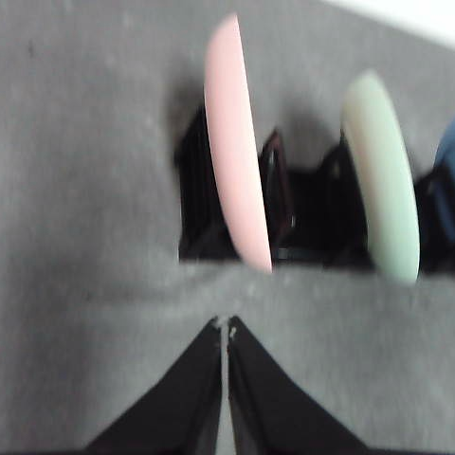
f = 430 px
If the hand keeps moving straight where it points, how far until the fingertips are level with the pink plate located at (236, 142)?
16.7 centimetres
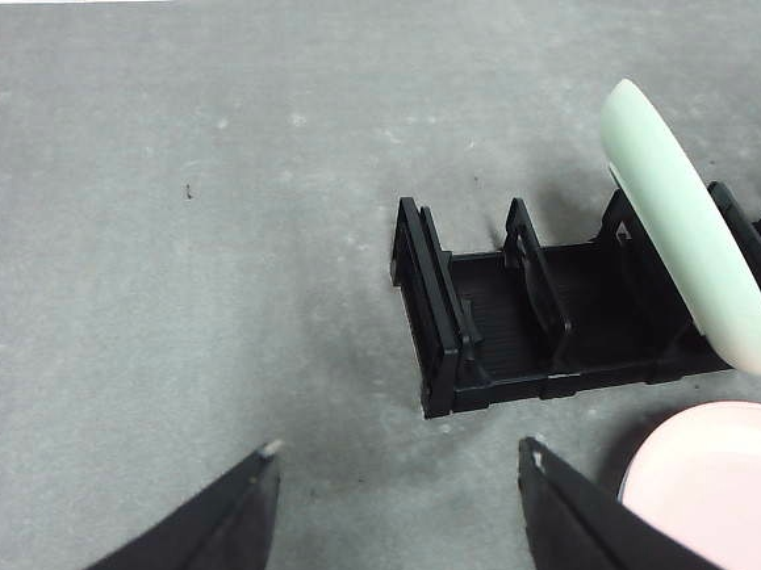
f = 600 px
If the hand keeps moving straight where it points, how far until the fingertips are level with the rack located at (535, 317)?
27.5 centimetres
